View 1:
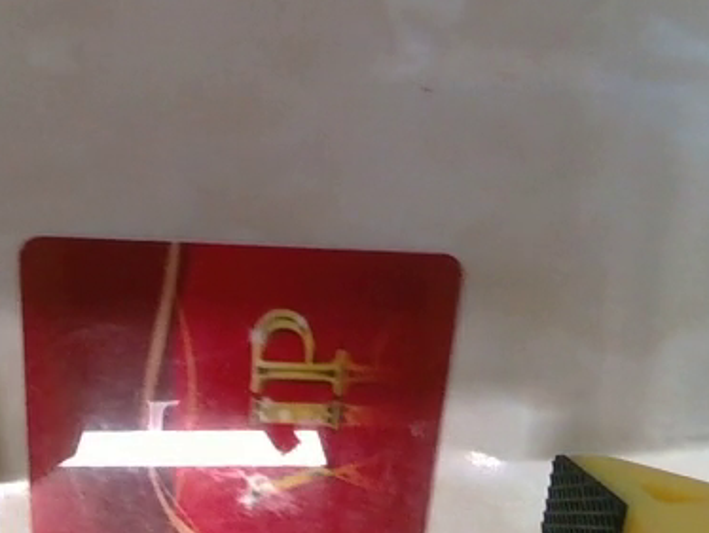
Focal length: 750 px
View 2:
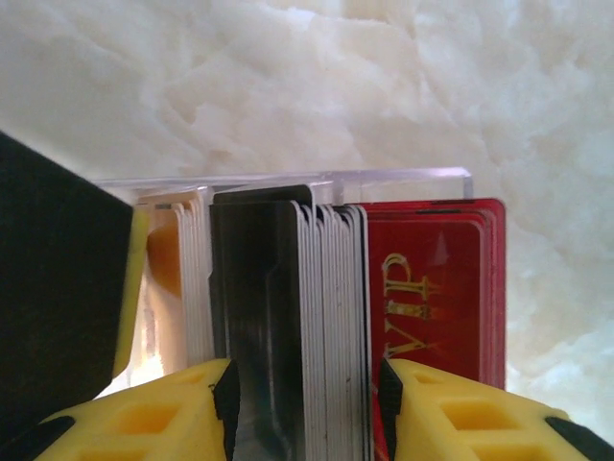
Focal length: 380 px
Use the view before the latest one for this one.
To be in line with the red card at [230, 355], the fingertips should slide 0.5 cm to the left.
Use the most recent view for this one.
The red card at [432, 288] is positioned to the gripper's right.
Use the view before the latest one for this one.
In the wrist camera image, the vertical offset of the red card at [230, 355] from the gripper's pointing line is 1.4 cm up.
